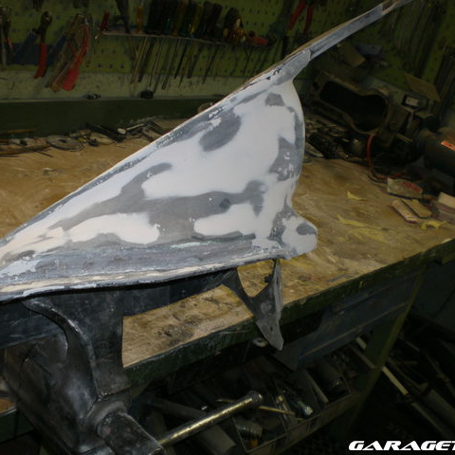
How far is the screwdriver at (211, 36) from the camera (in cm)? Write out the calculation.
Edges: (216, 3), (203, 79)
Real size across the line of sight: about 22.5 cm
Size in the image = sqrt((216 - 203)^2 + (79 - 3)^2) = 77 px
Focal length: about 670 px
Depth = focal length * real size / size in the image = 670 * 22.5 / 77 = 195.8 cm
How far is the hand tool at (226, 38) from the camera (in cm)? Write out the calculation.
Edges: (241, 19), (204, 73)
Real size across the line of sight: about 19.5 cm
Size in the image = sqrt((241 - 204)^2 + (73 - 19)^2) = 65 px
Depth = focal length * real size / size in the image = 670 * 19.5 / 65 = 201.0 cm
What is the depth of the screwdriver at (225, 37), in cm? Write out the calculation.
Edges: (235, 8), (208, 74)
Real size across the line of sight: about 21.1 cm
Size in the image = sqrt((235 - 208)^2 + (74 - 8)^2) = 71 px
Depth = focal length * real size / size in the image = 670 * 21.1 / 71 = 199.1 cm
